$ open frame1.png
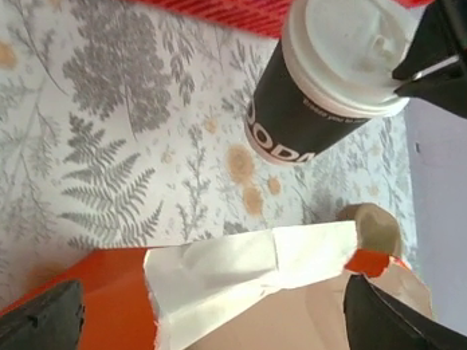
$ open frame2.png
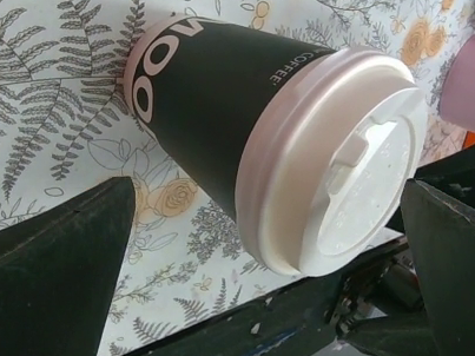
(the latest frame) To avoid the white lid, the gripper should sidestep left.
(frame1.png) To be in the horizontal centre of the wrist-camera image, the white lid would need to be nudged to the left.
